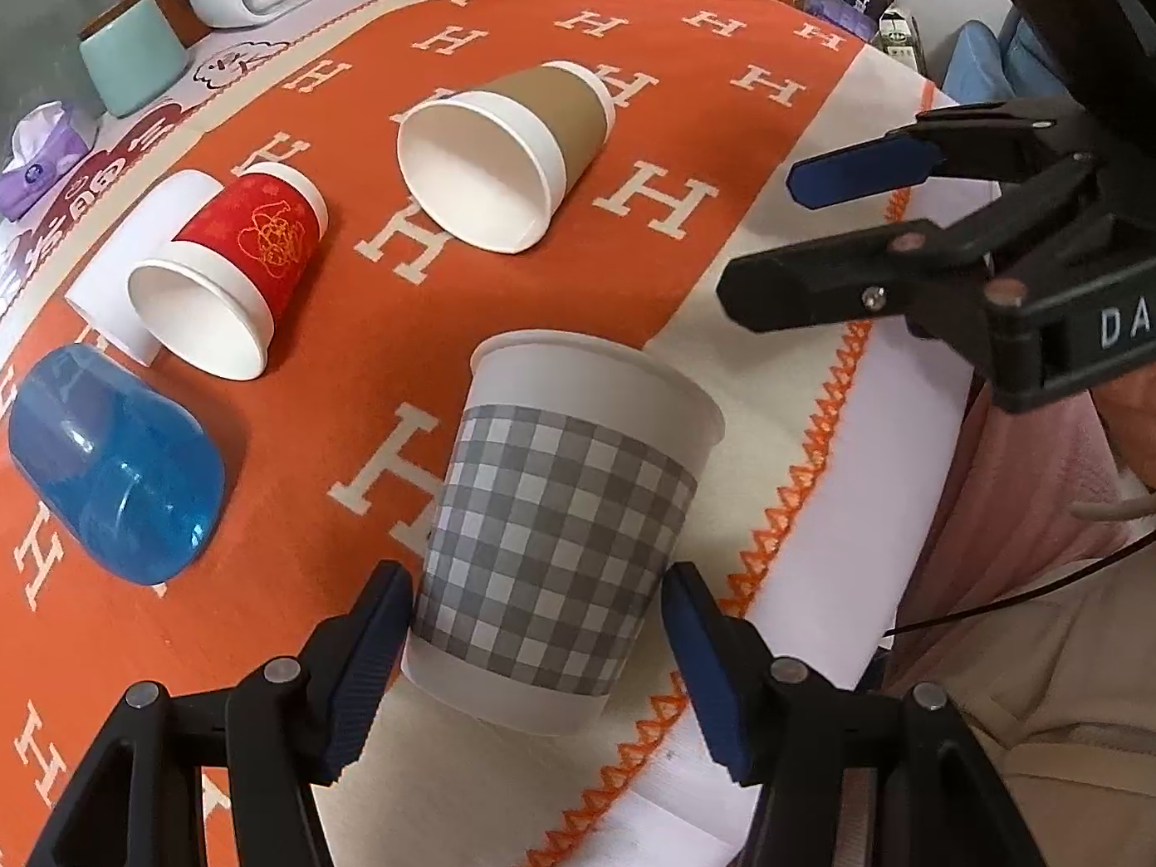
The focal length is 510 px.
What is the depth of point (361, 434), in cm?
18.7
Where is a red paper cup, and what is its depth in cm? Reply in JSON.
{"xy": [217, 320], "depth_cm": 18.4}
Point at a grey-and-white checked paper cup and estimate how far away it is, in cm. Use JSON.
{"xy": [582, 444], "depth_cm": 10.8}
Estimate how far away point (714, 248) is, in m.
0.215
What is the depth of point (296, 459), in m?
0.184
